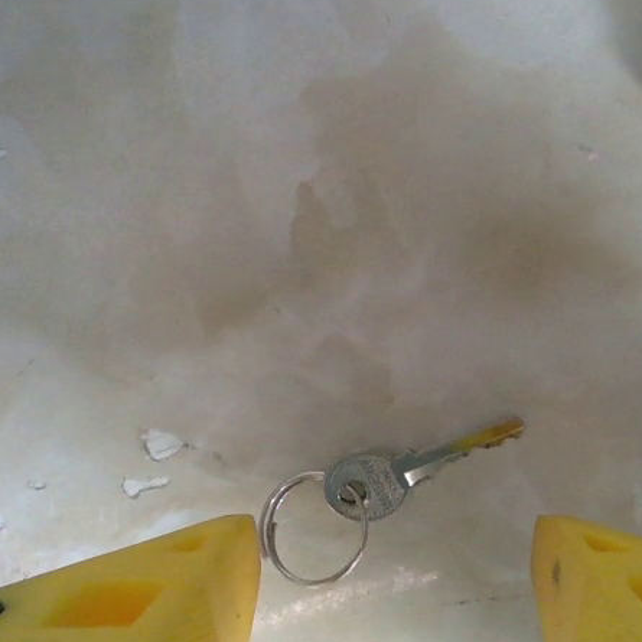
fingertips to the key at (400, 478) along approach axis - 0.02 m.
